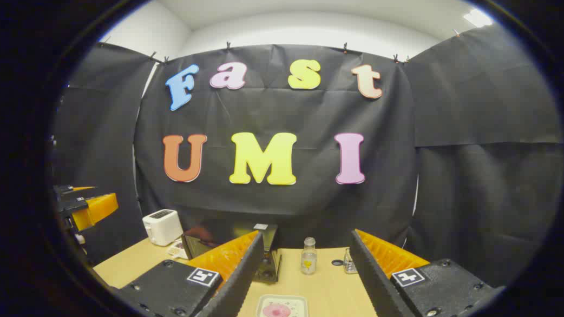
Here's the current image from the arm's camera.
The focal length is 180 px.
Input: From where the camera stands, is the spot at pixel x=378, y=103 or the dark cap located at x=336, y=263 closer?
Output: dark cap located at x=336, y=263
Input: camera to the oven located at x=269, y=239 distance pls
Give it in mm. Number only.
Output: 534
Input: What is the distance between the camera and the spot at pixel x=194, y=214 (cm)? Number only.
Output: 83.3
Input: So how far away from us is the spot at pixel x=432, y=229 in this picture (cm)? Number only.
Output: 59.8
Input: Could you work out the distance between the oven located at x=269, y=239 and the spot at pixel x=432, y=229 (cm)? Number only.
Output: 87.0
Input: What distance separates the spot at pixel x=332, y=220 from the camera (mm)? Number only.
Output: 847
